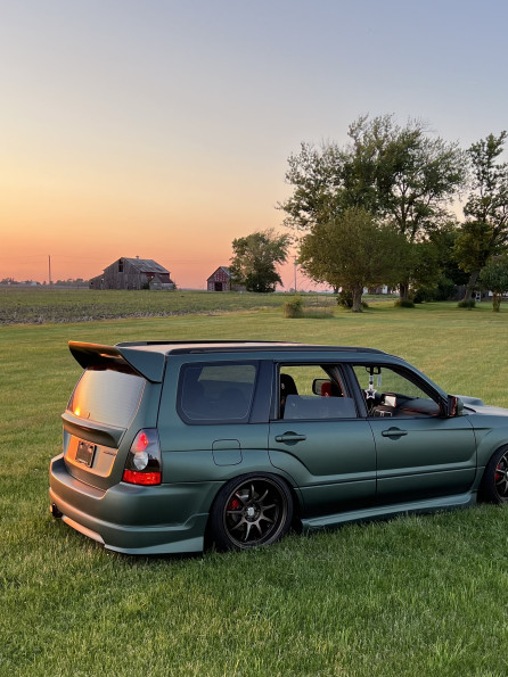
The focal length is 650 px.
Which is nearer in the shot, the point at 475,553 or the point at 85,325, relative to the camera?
the point at 475,553

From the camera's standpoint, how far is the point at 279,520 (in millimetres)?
5020

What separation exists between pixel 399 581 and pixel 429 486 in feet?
5.16

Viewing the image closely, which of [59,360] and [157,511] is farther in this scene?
[59,360]

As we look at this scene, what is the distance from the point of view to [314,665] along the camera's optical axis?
3.24 metres

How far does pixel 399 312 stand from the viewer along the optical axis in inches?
2153

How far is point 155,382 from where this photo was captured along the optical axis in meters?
4.80

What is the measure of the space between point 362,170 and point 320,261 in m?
16.0

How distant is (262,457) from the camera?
4.90 m

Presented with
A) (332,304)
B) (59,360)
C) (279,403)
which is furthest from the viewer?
(332,304)

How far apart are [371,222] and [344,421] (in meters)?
51.9

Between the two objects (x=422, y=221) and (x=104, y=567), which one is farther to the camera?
(x=422, y=221)

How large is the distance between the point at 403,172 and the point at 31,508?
66365mm

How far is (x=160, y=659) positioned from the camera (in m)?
3.34

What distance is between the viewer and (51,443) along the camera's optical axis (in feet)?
30.1

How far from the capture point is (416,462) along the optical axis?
5582 mm

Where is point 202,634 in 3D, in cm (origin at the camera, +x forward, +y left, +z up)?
(360, 30, -170)

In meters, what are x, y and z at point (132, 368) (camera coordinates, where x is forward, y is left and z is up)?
(4.90, 0.89, -0.23)

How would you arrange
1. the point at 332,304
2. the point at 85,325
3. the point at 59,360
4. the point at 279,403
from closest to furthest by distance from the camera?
the point at 279,403 < the point at 59,360 < the point at 85,325 < the point at 332,304

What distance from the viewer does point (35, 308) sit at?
5076cm

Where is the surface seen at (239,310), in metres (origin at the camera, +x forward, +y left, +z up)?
(59.73, 1.20, 2.47)

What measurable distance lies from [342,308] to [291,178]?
18.4 meters

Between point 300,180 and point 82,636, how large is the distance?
68554mm
